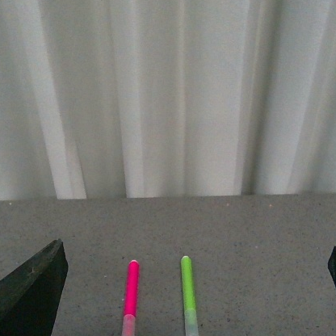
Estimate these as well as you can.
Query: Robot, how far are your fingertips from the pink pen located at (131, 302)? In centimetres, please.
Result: 35.4 centimeters
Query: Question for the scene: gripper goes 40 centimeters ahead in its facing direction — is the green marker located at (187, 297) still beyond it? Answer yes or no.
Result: no
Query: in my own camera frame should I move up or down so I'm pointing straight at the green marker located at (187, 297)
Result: down
